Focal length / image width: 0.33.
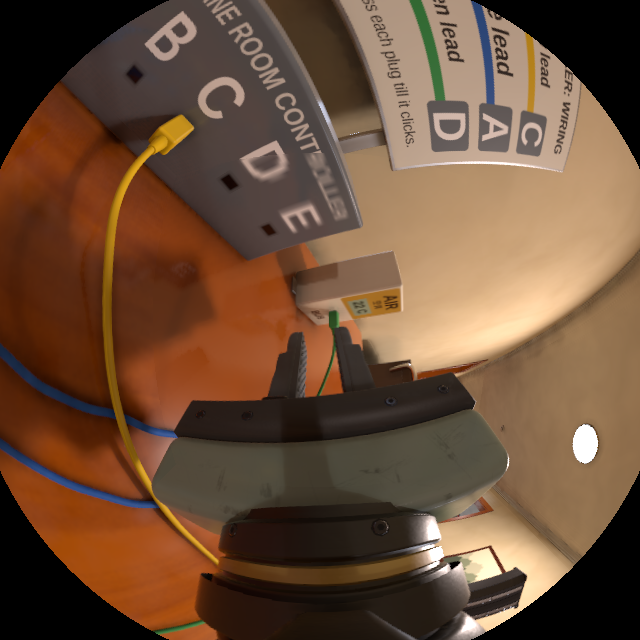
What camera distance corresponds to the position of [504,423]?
73.86 inches

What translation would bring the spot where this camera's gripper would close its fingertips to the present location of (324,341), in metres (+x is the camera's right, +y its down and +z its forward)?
(0.008, 0.024, 0.236)

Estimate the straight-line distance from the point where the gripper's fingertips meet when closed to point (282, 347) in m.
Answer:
0.098

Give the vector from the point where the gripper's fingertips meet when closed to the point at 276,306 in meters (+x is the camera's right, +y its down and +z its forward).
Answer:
(-0.052, -0.032, 0.087)

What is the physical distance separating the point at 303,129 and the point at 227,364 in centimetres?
17.4

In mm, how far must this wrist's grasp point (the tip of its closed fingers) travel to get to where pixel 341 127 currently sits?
268

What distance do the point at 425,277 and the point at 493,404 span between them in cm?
324.8

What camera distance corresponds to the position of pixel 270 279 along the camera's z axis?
0.806 ft

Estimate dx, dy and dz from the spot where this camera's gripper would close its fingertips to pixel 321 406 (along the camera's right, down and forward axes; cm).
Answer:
(0.0, 1.4, -9.4)

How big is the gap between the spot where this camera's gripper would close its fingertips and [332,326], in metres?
0.143

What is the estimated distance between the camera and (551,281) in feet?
1.543

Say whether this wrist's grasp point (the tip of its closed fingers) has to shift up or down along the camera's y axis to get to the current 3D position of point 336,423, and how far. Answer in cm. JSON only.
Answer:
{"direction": "down", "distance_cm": 1.6}

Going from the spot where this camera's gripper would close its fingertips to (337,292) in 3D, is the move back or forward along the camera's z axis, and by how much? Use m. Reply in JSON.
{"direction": "forward", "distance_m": 0.116}

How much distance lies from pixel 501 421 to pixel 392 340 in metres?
2.694

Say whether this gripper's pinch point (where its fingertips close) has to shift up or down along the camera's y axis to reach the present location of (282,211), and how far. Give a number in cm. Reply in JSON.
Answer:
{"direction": "up", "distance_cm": 9.9}

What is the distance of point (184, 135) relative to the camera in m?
0.067

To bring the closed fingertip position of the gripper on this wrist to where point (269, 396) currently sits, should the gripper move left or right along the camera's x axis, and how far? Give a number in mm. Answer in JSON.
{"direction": "left", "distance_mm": 24}

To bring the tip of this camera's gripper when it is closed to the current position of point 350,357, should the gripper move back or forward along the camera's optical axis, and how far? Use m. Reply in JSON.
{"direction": "back", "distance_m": 0.046}

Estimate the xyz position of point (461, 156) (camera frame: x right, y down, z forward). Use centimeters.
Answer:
(17.3, -19.9, 16.4)

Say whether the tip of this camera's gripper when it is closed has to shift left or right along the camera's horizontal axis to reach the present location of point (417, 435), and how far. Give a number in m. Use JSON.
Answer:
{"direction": "right", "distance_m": 0.028}
